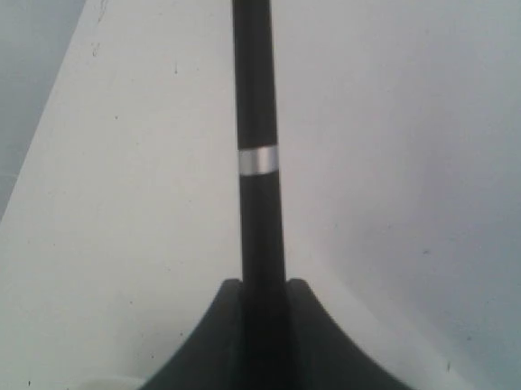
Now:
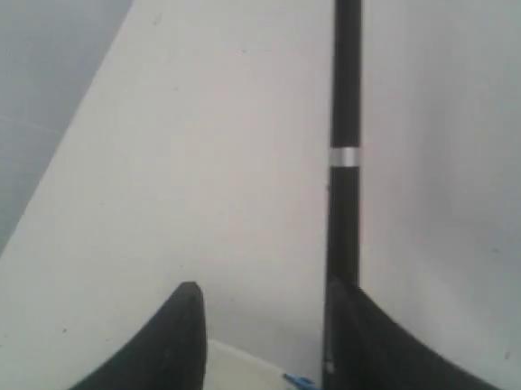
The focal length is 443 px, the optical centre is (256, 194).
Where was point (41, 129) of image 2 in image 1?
[3, 171]
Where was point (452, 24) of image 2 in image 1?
[365, 18]
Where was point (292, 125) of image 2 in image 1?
[228, 140]
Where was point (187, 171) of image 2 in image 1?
[136, 199]
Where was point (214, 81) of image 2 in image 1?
[152, 103]
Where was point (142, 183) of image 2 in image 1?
[95, 216]
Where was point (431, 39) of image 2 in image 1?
[346, 36]
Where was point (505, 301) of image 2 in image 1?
[446, 300]
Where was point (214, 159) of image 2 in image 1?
[159, 183]
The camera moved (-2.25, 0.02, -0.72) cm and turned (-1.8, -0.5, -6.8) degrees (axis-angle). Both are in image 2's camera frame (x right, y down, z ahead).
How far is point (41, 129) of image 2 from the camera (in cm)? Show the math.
Match in image 1: (3, 171)
Lens distortion: small
Without the rotation = (3, 171) rotated by (1.8, 0.5, 6.8) degrees = (13, 128)
Parallax in x = 13 − 41 = -28 px
Pixels from centre = 13 − 256 = -243 px
Depth = (focal length × move right − pixels from centre × move ahead) / parallax = (443 × (-2.25) − (-243) × (-0.72)) / (-28) = (-996.75 − 174.96) / (-28) = -1171.71 / (-28) = 41.8 cm
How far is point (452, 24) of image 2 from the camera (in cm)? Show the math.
Match in image 1: (365, 18)
Lens distortion: small
Without the rotation = (365, 18) rotated by (1.8, 0.5, 6.8) degrees = (392, 16)
Parallax in x = 392 − 452 = -60 px
Pixels from centre = 392 − 256 = 136 px
Depth = (focal length × move right − pixels from centre × move ahead) / parallax = (443 × (-2.25) − 136 × (-0.72)) / (-60) = (-996.75 − (-97.92)) / (-60) = -898.83 / (-60) = 15.0 cm
